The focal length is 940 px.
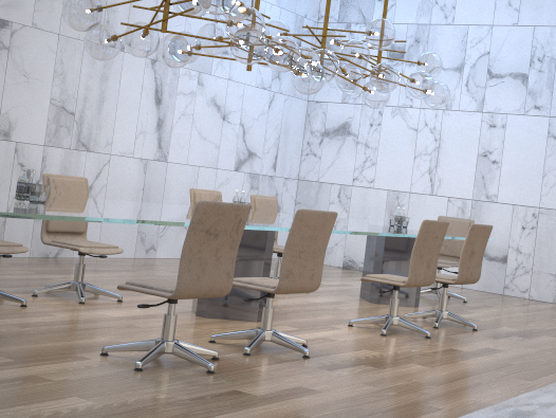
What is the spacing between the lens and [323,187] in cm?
1451

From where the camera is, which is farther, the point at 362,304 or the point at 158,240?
the point at 158,240

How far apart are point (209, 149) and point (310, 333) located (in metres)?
5.95

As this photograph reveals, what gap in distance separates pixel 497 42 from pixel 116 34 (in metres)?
7.17

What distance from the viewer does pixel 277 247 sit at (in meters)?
10.3

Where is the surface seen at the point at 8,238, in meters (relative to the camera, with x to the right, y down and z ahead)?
(-2.88, 0.31, 10.51)

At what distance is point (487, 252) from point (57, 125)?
5957 millimetres

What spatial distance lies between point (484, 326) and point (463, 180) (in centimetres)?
439

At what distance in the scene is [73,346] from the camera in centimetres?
596

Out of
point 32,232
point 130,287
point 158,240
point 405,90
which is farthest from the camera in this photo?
point 405,90

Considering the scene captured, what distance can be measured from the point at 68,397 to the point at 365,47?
5.20m

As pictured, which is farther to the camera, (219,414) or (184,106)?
(184,106)

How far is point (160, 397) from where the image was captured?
487cm

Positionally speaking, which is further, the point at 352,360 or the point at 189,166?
the point at 189,166

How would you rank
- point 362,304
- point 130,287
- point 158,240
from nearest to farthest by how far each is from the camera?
point 130,287 → point 362,304 → point 158,240

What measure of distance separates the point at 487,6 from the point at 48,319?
8.52 meters

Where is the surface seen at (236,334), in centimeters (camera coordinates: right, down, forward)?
(-28, 86, 658)

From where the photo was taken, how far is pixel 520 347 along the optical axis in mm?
7913

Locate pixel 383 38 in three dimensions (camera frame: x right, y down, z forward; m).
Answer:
(0.92, -1.50, 8.17)

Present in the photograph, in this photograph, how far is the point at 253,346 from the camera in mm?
6308

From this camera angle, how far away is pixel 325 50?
7762 millimetres

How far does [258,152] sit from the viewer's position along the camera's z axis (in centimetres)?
1389

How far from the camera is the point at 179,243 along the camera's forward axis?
12.7 meters
